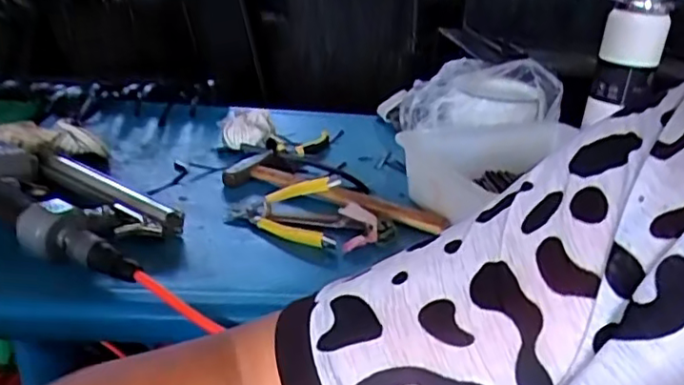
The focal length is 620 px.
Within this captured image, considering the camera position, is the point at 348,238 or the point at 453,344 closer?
the point at 453,344

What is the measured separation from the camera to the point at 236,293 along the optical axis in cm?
54.7

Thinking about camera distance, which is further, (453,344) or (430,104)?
(430,104)

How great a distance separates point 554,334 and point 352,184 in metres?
0.552

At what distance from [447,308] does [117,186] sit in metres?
0.527

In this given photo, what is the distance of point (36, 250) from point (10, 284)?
0.040 meters

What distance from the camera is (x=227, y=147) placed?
0.819m

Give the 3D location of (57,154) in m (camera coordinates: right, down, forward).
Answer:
(-0.327, -0.043, 0.708)

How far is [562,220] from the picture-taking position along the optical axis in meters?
0.202

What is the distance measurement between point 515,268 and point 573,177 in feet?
0.123

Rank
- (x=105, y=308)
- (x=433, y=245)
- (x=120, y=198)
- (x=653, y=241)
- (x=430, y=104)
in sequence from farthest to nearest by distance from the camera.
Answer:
(x=430, y=104) > (x=120, y=198) > (x=105, y=308) > (x=433, y=245) > (x=653, y=241)

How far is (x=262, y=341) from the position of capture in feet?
0.821

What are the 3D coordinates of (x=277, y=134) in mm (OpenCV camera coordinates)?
(-92, -82, 880)

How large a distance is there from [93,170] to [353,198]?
0.955 ft

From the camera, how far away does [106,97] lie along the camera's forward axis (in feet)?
3.123

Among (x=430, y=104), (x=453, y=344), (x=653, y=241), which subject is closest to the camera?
(x=653, y=241)

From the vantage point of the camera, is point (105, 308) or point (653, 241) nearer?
point (653, 241)

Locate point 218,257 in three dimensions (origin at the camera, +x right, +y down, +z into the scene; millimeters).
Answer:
(-119, 63, 592)

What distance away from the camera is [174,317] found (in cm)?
51.7

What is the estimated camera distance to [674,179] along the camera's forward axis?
0.187 m

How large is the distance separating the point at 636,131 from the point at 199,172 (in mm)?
618

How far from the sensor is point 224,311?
0.527m

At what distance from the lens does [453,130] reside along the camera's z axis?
85.1 cm
